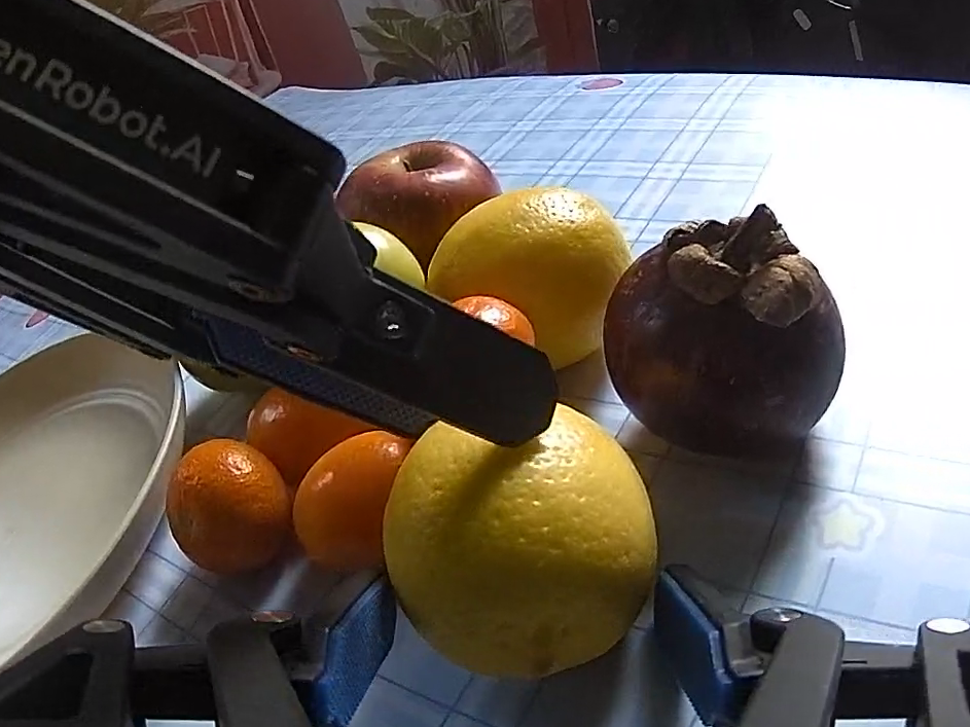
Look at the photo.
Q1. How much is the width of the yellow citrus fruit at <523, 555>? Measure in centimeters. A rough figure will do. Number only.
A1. 5

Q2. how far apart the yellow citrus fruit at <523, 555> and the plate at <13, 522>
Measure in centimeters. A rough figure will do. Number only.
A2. 25

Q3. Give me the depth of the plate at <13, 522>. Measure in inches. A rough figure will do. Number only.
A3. 10

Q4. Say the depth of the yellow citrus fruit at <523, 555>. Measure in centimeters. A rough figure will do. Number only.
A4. 12

